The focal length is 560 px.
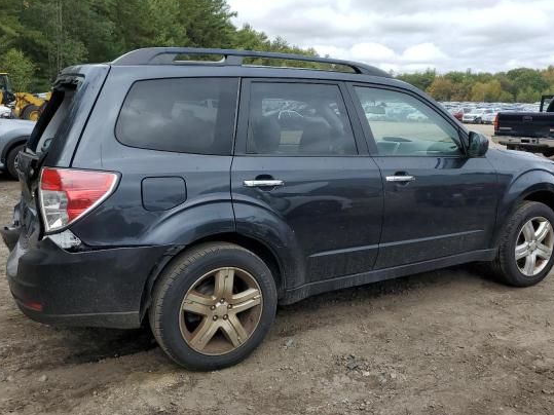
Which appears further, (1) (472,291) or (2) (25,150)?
(1) (472,291)

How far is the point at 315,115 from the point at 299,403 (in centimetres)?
179

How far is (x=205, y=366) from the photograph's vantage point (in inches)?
127

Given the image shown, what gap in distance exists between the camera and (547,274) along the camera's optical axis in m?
5.03

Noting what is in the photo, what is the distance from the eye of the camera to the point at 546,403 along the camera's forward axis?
9.93ft

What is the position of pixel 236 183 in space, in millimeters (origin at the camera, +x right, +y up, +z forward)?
(-232, 140, 3208)

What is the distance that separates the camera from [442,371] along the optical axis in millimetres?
3334

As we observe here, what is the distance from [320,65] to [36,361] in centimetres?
269

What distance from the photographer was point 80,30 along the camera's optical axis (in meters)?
52.9

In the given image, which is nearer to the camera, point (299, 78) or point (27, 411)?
point (27, 411)

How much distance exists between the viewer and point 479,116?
48905mm

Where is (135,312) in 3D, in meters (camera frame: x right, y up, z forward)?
(-0.78, -0.58, 3.04)

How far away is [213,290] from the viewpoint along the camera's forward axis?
10.6ft

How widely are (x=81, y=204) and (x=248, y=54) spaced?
144 centimetres

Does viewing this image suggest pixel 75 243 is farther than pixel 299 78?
No

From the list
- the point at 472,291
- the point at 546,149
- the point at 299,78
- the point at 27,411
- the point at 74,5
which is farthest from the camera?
the point at 74,5

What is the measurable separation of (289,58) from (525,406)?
2.50 m

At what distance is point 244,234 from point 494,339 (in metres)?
1.91

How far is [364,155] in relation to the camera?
3.76 meters

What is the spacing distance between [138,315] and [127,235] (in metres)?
0.47

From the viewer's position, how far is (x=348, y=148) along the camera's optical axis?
3729 mm

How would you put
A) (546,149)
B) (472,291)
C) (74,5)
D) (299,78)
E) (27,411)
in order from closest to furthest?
(27,411) < (299,78) < (472,291) < (546,149) < (74,5)

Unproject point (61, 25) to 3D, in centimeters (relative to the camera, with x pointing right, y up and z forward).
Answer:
(-1947, 1646, 4989)
